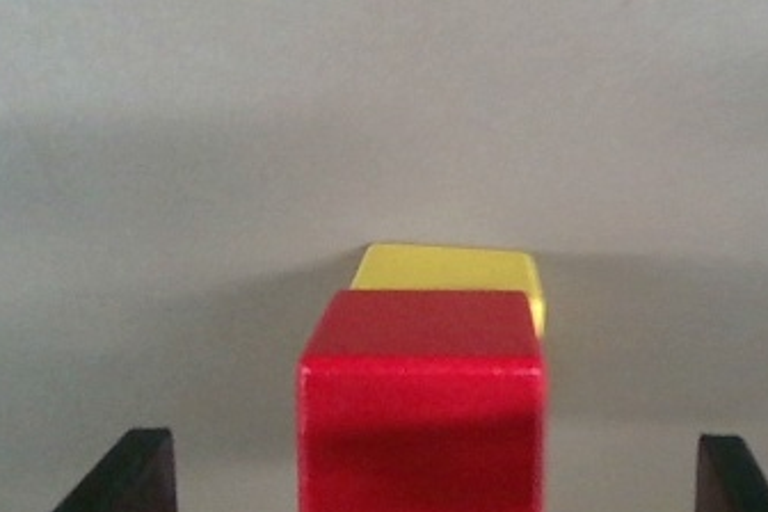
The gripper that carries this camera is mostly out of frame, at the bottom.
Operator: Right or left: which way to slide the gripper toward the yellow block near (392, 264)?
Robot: Left
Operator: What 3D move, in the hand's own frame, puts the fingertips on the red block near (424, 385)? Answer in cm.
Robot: Left: 0.4 centimeters, then up: 1.4 centimeters, then forward: 1.8 centimeters
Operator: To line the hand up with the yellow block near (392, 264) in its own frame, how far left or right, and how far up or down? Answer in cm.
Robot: Left: 1.9 centimeters, then up: 2.2 centimeters
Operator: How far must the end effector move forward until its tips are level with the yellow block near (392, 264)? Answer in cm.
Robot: 9.6 centimeters
